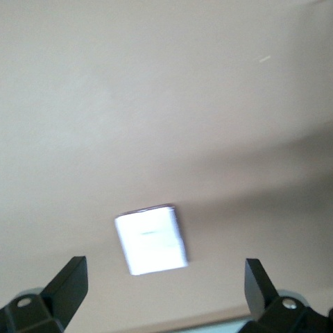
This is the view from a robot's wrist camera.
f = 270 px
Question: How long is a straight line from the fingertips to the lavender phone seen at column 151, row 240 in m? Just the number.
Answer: 0.203

